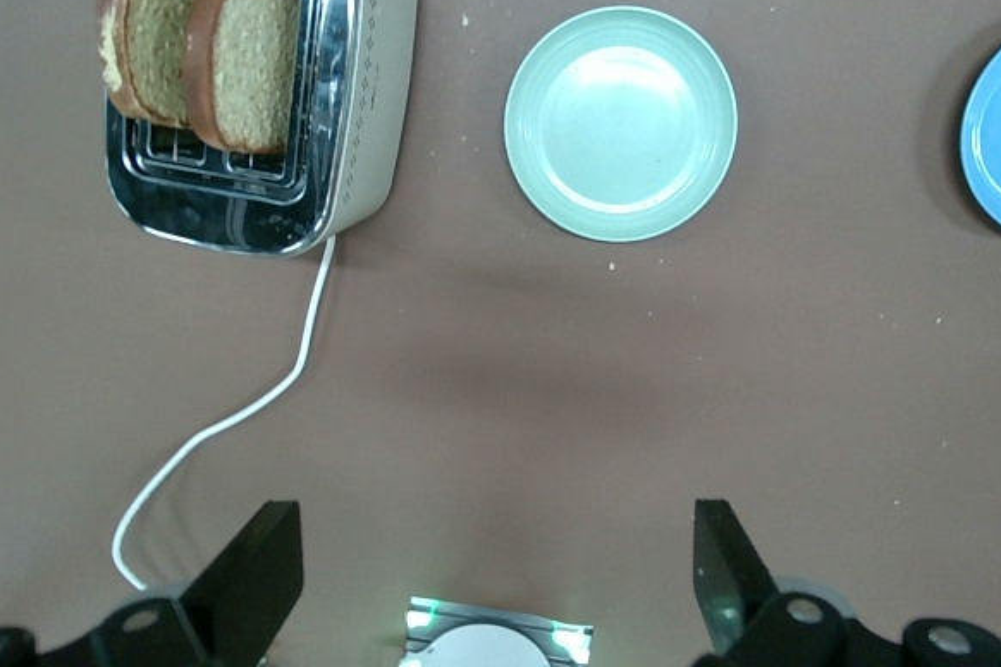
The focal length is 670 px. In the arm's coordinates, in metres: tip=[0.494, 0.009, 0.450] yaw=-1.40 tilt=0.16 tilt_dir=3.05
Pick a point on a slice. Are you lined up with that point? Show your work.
Slice: at (245, 23)
Going straight down, the gripper lands at: (551, 212)
Offset right in the image ≈ -0.171 m
Offset up in the image ≈ 0.145 m
Image right, in the arm's axes = (cos(yaw), sin(yaw)) = (cos(-1.40), sin(-1.40)) = (0.170, -0.985)
Image up, in the arm's axes = (-sin(yaw), cos(yaw)) = (0.985, 0.170)
Move = offset right × image right + offset up × image up = -0.171 × (0.170, -0.985) + 0.145 × (0.985, 0.170) = (0.114, 0.193) m
Target = tip + move = (0.494, 0.009) + (0.114, 0.193) = (0.608, 0.202) m
Length of the move = √(0.114² + 0.193²) = 0.224 m
Lined up (within 0.02 m)? 0.224 ≥ 0.02, so no
